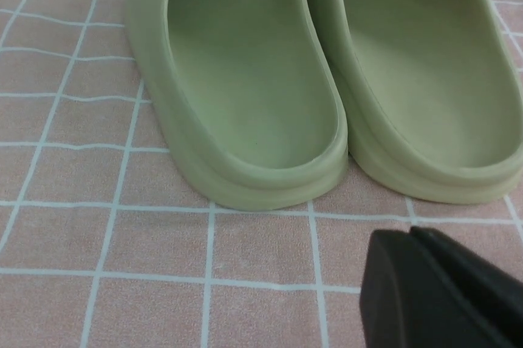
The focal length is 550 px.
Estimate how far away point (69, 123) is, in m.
0.319
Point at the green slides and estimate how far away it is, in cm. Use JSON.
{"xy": [262, 62], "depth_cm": 32.2}
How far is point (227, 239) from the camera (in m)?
0.260
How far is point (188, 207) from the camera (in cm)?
27.4
